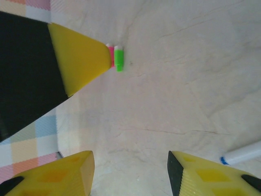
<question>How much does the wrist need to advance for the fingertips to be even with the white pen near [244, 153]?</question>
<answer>0.032 m.</answer>
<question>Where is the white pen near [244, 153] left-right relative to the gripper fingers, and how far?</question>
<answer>Right by 0.096 m.</answer>
